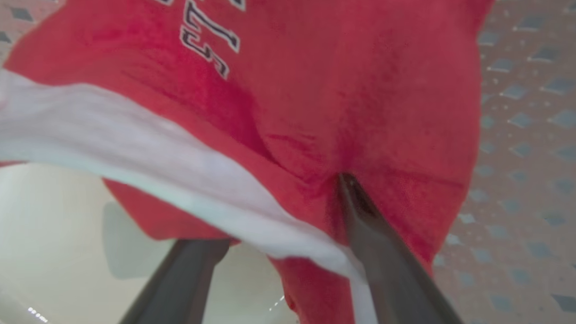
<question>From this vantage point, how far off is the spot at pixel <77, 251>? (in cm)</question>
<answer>~14.9 cm.</answer>
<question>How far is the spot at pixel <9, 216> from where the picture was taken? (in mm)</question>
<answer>~139 mm.</answer>
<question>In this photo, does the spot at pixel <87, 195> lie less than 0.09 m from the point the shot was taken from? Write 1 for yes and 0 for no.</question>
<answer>0</answer>
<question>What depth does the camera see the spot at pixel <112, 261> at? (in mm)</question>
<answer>~153 mm.</answer>
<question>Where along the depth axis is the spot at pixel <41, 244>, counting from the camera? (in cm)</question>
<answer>~14.5 cm.</answer>
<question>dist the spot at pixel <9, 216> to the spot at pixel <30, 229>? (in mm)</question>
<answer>~13 mm.</answer>
